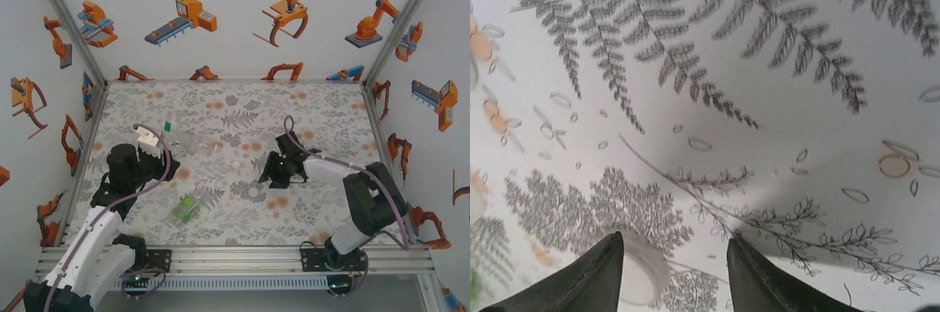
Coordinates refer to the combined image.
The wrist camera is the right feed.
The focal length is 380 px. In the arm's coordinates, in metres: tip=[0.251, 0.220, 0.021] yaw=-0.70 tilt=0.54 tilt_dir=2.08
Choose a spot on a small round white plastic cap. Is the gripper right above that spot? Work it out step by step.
Small round white plastic cap: pixel (647, 275)
Going straight down, the gripper lands at: (687, 226)
Gap right in the picture ≈ -0.022 m
Gap up in the picture ≈ -0.044 m
Picture right, in the arm's axes = (cos(yaw), sin(yaw)) = (cos(-0.70), sin(-0.70)) = (0.765, -0.644)
Picture up, in the arm's axes = (-sin(yaw), cos(yaw)) = (0.644, 0.765)
Move = gap right × picture right + gap up × picture up = -0.022 × (0.765, -0.644) + (-0.044) × (0.644, 0.765) = (-0.045, -0.019) m
Goal = tip + move = (0.251, 0.220) + (-0.045, -0.019) = (0.206, 0.201) m
Distance to move = √((-0.045)² + (-0.019)²) = 0.049 m
Lined up (within 0.02 m)? 0.049 ≥ 0.02, so no
